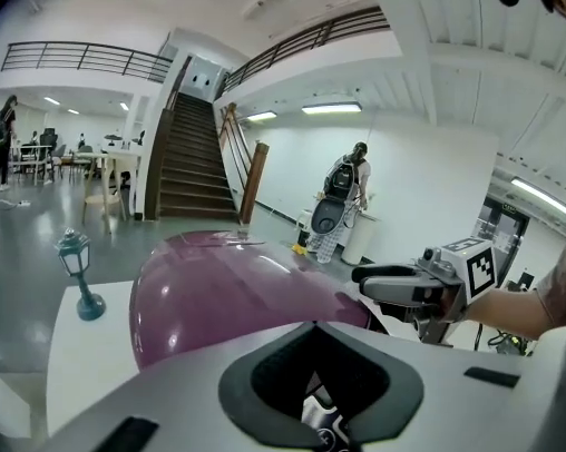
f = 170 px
Question: the depth at the surface at (420,168)? I need it in m.
Answer: 1.87 metres.

Question: the depth at the surface at (374,109)? I need it in m.
Answer: 2.35 metres.

Question: the depth at the surface at (406,199)? I need it in m.
Answer: 2.03 metres.

Question: the depth at the surface at (292,135)? I need it in m.
Answer: 3.74 metres.

Question: the depth at the surface at (451,125)? I need it in m.
Answer: 1.48 metres.

